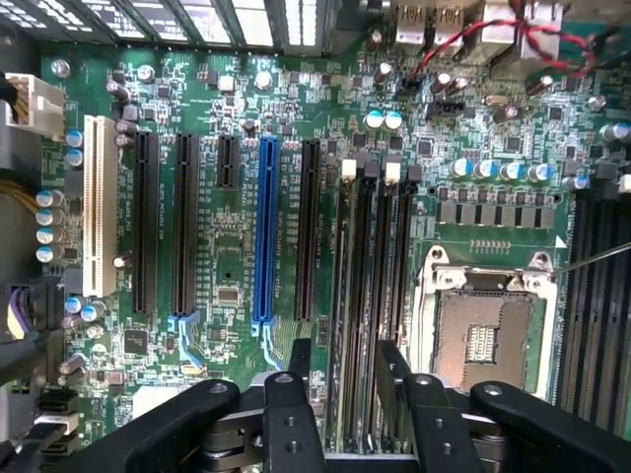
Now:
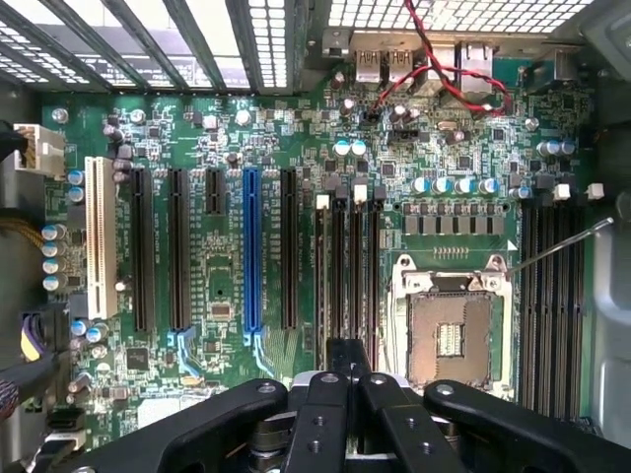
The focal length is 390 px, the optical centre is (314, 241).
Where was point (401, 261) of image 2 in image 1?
[433, 253]
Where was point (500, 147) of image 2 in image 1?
[556, 128]
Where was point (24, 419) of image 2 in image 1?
[12, 399]
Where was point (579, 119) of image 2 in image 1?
out of view
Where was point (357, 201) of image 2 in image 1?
[388, 182]
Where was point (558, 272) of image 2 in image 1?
[613, 276]
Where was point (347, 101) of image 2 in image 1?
[384, 65]
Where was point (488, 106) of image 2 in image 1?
[548, 79]
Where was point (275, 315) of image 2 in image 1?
[288, 305]
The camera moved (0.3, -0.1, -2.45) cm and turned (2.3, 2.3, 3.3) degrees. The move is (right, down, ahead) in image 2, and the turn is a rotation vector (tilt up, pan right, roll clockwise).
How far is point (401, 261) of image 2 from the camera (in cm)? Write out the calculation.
In image 1: (433, 253)
Lens distortion: small
Corrected for the turn = (433, 253) rotated by (-2.3, -2.3, -3.3) degrees = (417, 262)
Parallax in x = 417 − 401 = 16 px
Pixels from centre = 417 − 314 = 103 px
Depth = (focal length × move right − pixels from centre × move ahead) ÷ parallax = (390 × 0.3 − 103 × (-2.45)) ÷ 16 = (117 − (-252.35)) ÷ 16 = 369.35 ÷ 16 = 23.1 cm
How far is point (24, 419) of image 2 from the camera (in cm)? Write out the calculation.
In image 1: (12, 399)
Lens distortion: small
Corrected for the turn = (12, 399) rotated by (-2.3, -2.3, -3.3) degrees = (-9, 442)
Parallax in x = -9 − 24 = -33 px
Pixels from centre = -9 − 314 = -323 px
Depth = (focal length × move right − pixels from centre × move ahead) ÷ parallax = (390 × 0.3 − (-323) × (-2.45)) ÷ (-33) = (117 − 791.35) ÷ (-33) = -674.35 ÷ (-33) = 20.4 cm
